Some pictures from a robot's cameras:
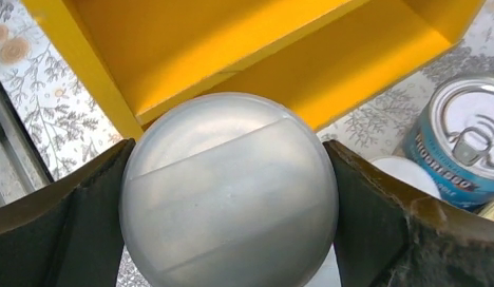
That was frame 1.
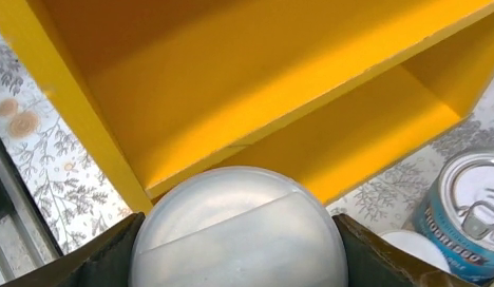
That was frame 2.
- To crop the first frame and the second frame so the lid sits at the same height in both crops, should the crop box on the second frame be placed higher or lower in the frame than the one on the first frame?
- Lower
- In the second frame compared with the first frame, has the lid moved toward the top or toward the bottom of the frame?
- Toward the bottom
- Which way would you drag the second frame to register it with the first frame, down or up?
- Up
